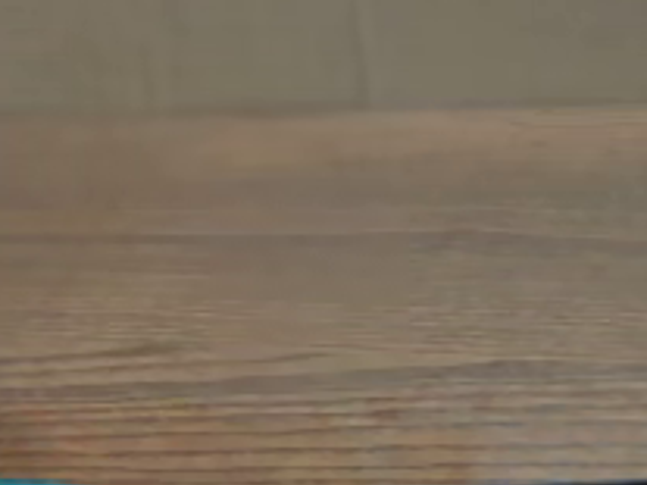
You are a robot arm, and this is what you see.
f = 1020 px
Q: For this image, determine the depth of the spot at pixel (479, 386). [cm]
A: 40 cm or so.
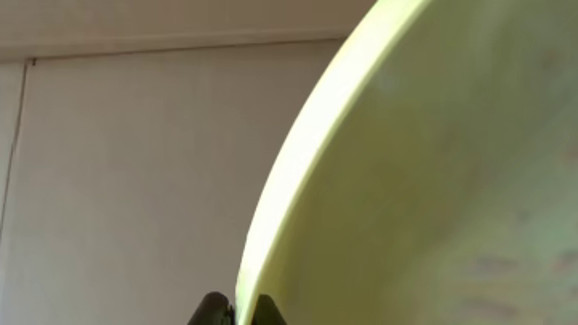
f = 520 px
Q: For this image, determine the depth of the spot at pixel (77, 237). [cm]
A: 75 cm or so.
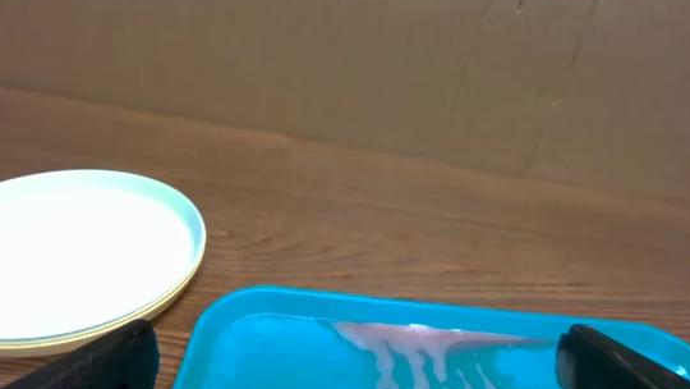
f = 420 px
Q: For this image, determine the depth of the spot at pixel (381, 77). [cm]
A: 58 cm or so.
